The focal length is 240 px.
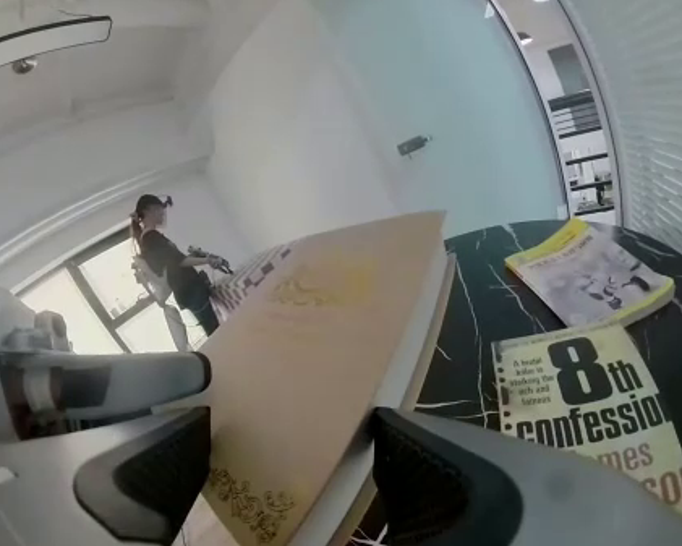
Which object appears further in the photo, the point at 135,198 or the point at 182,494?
the point at 135,198

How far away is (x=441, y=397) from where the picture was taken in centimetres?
29.3

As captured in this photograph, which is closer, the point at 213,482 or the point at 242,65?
the point at 213,482

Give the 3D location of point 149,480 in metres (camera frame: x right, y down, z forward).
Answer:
(-0.046, 0.053, 0.037)

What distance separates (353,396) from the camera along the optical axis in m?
0.08

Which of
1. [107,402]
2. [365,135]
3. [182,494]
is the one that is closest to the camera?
[182,494]

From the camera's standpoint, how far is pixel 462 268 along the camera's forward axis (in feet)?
1.84

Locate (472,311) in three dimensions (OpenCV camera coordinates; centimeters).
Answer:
(23.4, 6.5, 41.5)

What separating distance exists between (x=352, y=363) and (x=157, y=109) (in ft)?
12.23

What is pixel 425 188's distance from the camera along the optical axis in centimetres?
165.4

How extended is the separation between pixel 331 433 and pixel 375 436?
17mm

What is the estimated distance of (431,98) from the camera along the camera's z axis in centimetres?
132.9

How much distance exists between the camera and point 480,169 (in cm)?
141.1

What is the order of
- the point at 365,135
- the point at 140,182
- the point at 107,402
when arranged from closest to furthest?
the point at 107,402 → the point at 365,135 → the point at 140,182

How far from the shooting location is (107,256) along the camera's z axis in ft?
6.58

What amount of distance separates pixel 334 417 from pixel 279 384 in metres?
0.03

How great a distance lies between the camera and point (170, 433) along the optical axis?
0.168 ft

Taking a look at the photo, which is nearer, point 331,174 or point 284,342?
point 284,342

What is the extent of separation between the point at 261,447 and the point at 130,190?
3.00m

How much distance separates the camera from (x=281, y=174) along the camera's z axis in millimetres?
2237

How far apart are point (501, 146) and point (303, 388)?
1737 millimetres

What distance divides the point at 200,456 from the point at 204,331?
80.16 inches

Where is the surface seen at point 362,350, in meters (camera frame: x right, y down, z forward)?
(0.009, 0.031, 0.097)
